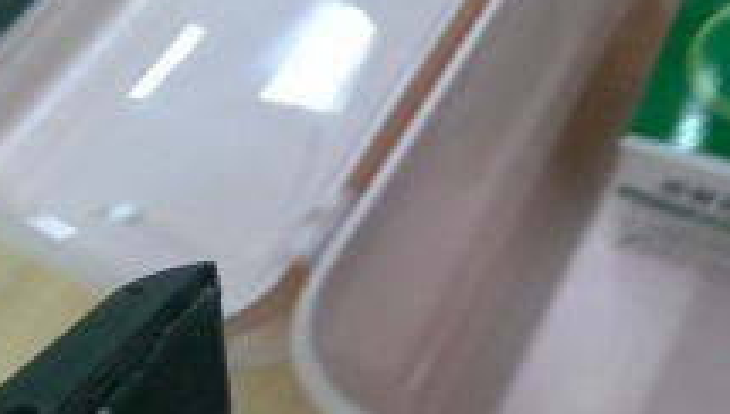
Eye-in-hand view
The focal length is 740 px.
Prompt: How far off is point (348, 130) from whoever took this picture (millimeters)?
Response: ~234mm

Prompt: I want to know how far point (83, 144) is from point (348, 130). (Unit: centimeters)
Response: ~9.7cm

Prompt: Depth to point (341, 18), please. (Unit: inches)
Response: ~10.3in

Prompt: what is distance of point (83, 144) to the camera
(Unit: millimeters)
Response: ~268mm

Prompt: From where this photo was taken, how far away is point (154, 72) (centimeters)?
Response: ~27.7cm

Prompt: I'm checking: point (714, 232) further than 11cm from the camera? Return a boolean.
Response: true

